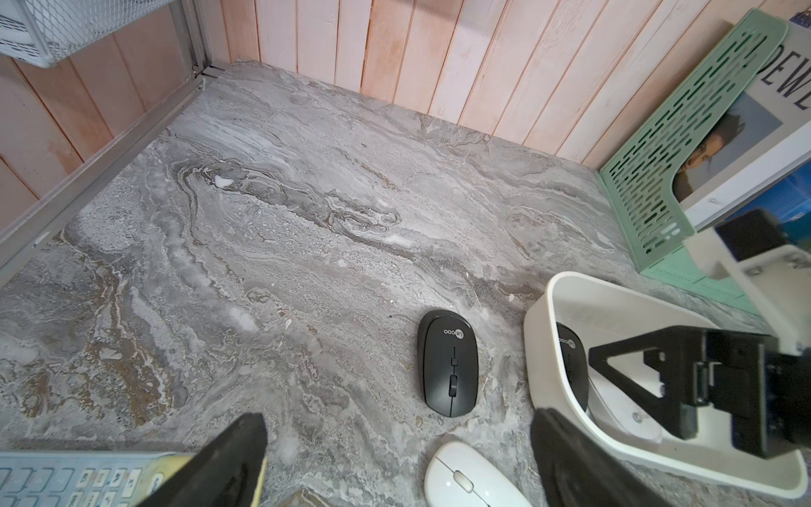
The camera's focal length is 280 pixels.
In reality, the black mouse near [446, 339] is six centimetres wide.
